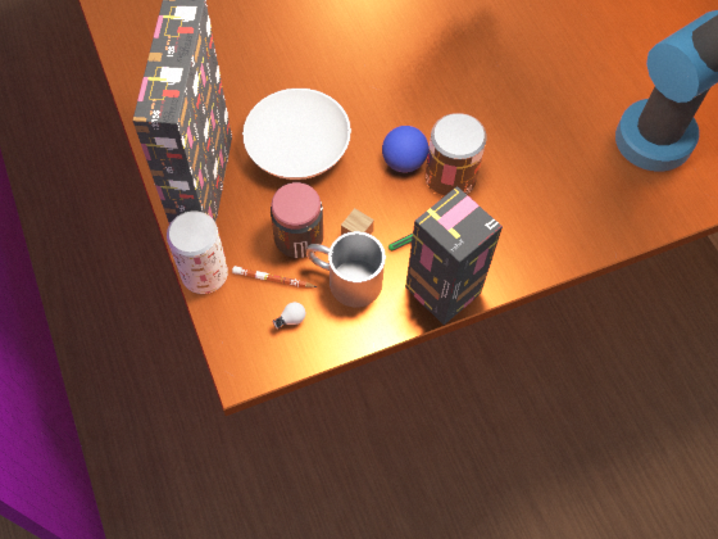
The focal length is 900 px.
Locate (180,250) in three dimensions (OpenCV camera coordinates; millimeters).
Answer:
(-227, -24, 1125)

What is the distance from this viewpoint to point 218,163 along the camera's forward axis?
49.61 inches

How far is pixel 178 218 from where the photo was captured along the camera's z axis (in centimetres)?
114.4

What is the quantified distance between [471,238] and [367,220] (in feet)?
0.731

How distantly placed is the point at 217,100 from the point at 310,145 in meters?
0.181

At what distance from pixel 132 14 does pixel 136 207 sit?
0.644m

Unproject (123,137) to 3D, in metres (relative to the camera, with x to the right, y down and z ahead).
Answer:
(-0.562, -0.315, 2.105)

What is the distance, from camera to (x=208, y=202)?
121.3cm

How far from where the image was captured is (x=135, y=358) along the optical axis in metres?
1.856

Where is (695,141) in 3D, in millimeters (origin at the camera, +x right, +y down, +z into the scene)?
(471, -180, 1311)

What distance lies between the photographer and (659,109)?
1.252m

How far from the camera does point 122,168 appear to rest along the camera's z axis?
2.066m

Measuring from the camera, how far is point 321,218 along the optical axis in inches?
47.32

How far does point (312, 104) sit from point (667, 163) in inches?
20.21

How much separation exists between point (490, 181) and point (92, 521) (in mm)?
952

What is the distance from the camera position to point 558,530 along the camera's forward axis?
5.646ft

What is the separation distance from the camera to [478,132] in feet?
4.013

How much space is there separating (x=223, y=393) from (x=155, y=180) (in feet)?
0.955
